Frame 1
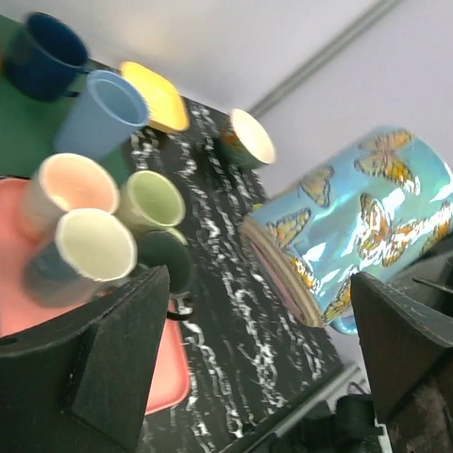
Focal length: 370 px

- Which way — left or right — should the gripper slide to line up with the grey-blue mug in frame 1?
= left
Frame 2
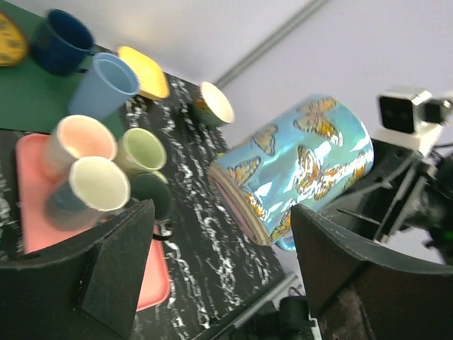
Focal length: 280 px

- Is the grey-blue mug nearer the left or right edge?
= left
